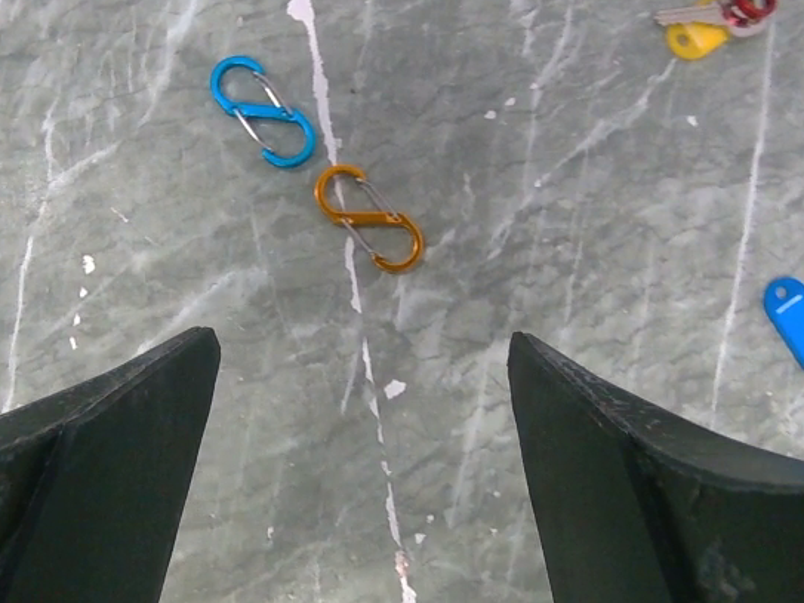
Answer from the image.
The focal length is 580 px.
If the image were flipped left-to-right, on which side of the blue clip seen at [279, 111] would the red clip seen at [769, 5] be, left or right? left
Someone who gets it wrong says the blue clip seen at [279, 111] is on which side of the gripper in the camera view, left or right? right
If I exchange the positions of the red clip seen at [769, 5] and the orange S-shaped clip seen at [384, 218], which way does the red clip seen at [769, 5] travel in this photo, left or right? left
